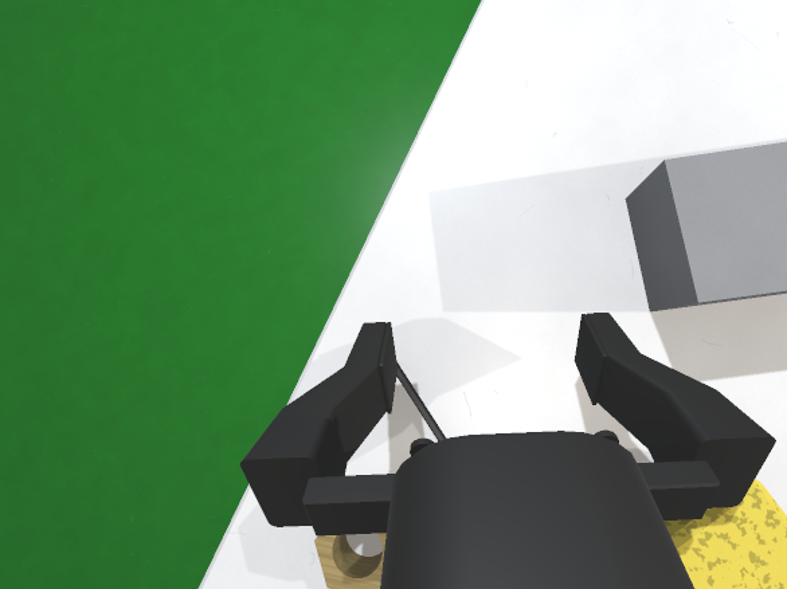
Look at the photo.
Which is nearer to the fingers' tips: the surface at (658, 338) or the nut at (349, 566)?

surface at (658, 338)

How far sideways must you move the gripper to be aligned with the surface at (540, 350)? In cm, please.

right 2.2

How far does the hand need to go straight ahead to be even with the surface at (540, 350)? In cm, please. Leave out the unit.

1.1

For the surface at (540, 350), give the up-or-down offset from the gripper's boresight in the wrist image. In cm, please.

down 1.4

